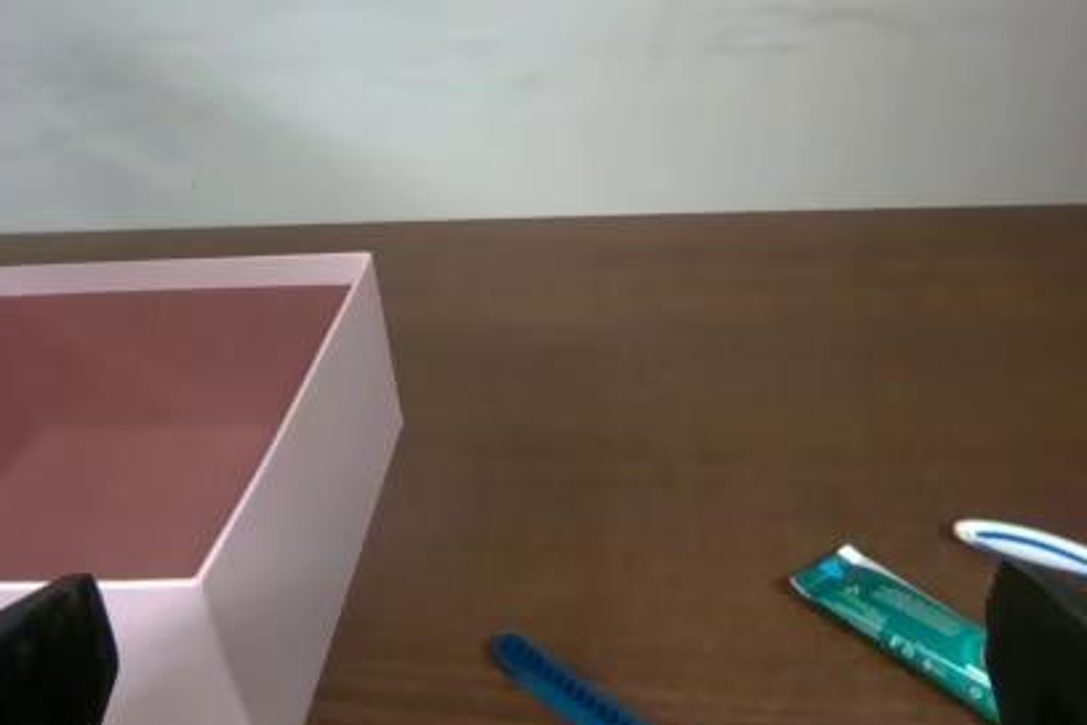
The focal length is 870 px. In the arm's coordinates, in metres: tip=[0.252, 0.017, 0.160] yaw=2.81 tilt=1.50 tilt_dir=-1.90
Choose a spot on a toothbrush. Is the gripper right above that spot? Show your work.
Toothbrush: pixel (1008, 542)
Spot straight below the gripper: below the picture
Offset right in the picture ≈ 0.166 m
Offset up in the picture ≈ 0.172 m
Picture right, in the arm's axes = (cos(yaw), sin(yaw)) = (cos(2.81), sin(2.81)) = (-0.946, 0.326)
Picture up, in the arm's axes = (-sin(yaw), cos(yaw)) = (-0.326, -0.946)
Move = offset right × picture right + offset up × picture up = 0.166 × (-0.946, 0.326) + 0.172 × (-0.326, -0.946) = (-0.213, -0.109) m
Target = tip + move = (0.252, 0.017) + (-0.213, -0.109) = (0.039, -0.092) m
Distance to move = √((-0.213)² + (-0.109)²) = 0.239 m
Lined up (within 0.02 m)? 0.239 ≥ 0.02, so no
